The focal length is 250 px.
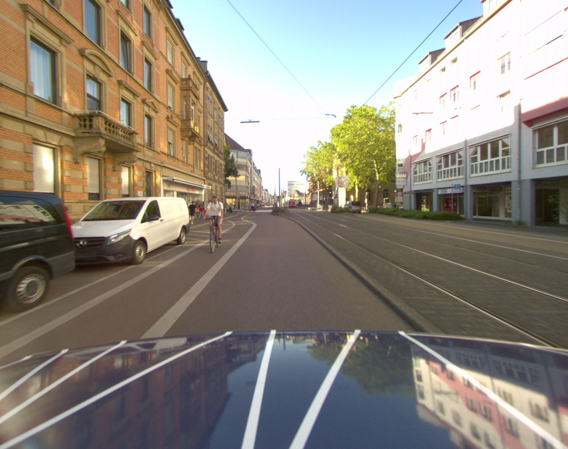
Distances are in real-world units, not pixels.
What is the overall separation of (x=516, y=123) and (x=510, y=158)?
2.33 metres

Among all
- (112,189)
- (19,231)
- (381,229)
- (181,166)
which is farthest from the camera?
(181,166)

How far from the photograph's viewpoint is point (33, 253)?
384cm

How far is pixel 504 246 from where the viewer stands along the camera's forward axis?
32.5 feet

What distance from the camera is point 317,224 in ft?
59.4

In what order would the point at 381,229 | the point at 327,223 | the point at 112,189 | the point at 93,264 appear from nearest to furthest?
the point at 93,264 < the point at 112,189 < the point at 381,229 < the point at 327,223

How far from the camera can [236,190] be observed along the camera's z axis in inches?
2596

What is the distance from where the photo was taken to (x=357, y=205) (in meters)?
38.0

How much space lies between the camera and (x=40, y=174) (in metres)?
8.62

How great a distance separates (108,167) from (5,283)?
10.4m

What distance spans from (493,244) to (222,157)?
3287 centimetres

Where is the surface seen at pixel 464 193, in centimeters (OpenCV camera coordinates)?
(1841, -322, 2622)

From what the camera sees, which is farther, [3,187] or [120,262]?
[3,187]

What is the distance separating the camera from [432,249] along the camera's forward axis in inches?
345

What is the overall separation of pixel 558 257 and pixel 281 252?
8625 mm

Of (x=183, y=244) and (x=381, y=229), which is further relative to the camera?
(x=381, y=229)

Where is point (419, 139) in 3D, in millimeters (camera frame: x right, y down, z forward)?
(15661, -9962, 29074)

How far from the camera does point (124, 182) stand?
13.6m

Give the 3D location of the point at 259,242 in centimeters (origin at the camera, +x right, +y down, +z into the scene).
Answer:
(-107, 75, 1083)

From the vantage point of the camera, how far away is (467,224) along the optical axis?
20.9 meters

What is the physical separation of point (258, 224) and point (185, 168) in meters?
9.09

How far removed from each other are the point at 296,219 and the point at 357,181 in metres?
31.0

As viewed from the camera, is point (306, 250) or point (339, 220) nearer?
point (306, 250)
